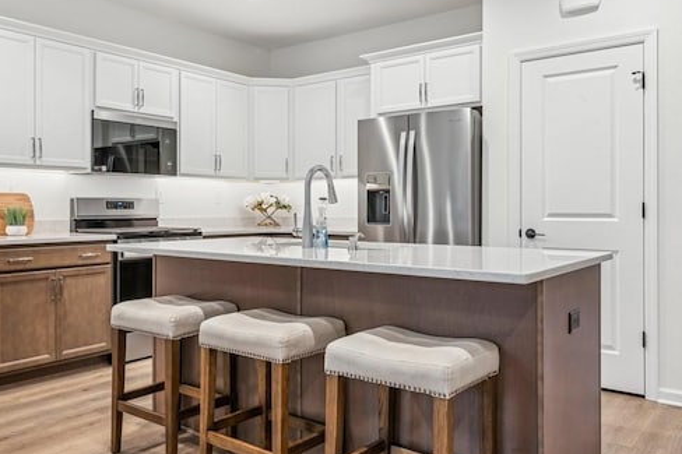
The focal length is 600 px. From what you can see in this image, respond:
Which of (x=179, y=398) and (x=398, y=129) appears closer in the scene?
(x=179, y=398)

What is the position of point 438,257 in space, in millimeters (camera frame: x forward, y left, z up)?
(2189, -348, -110)

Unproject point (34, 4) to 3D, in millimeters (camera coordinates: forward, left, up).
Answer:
(4171, 2196, 1590)

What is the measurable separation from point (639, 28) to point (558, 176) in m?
0.94

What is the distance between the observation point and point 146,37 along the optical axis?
4.96m

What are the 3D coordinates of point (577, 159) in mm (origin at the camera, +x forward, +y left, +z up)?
(3692, -1425, 406)

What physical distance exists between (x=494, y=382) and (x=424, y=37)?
12.7 ft

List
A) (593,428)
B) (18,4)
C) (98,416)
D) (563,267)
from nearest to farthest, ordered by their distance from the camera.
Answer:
(563,267) → (593,428) → (98,416) → (18,4)

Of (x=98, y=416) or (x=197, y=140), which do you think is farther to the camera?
(x=197, y=140)

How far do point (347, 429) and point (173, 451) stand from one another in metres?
0.69

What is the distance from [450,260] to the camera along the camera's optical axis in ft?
6.83

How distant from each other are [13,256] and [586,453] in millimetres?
3155

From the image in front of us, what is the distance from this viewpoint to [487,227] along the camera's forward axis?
13.4ft

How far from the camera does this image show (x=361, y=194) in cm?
446

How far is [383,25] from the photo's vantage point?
17.8 ft

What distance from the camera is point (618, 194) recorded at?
3573mm

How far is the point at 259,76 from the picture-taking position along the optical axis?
20.1ft

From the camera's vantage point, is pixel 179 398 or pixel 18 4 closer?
pixel 179 398

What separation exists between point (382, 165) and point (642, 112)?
166 centimetres

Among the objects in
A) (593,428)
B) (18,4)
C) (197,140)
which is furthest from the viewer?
(197,140)

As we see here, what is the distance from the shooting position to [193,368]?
9.29 ft

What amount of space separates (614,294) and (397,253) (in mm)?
1847

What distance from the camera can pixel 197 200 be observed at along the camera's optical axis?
17.9 feet
